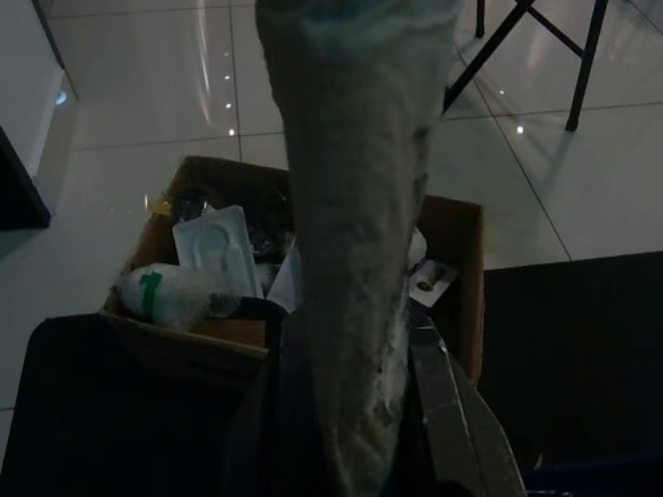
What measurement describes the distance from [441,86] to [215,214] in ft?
2.004

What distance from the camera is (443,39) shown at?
62mm

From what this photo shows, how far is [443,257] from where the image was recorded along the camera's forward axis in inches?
29.13

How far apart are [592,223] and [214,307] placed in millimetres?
678

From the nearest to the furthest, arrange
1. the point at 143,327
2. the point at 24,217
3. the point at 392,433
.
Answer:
the point at 392,433 → the point at 143,327 → the point at 24,217

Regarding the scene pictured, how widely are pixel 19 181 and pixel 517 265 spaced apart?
31.33 inches

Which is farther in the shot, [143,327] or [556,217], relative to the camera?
[556,217]

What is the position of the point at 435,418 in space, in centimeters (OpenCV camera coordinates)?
(1.3, 2.1, 6.5)

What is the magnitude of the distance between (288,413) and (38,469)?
701 mm

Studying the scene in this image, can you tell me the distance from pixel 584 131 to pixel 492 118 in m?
0.185

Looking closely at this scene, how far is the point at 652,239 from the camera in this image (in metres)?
0.906

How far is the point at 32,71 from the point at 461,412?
3.359ft

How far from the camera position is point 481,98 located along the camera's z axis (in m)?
1.124

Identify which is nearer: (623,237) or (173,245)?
(173,245)

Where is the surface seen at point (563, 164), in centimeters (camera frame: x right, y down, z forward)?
(43.8, -15.8, 100.9)

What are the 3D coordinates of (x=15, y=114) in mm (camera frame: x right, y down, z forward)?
(-495, -210, 807)

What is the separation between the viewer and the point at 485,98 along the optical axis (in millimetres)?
1124

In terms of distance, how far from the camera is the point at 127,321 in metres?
0.564

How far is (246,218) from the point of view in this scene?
723 mm

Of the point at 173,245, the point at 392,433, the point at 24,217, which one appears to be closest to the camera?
the point at 392,433

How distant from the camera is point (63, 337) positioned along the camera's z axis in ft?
2.404

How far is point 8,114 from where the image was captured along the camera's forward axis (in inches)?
31.10

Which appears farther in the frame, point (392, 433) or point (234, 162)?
point (234, 162)
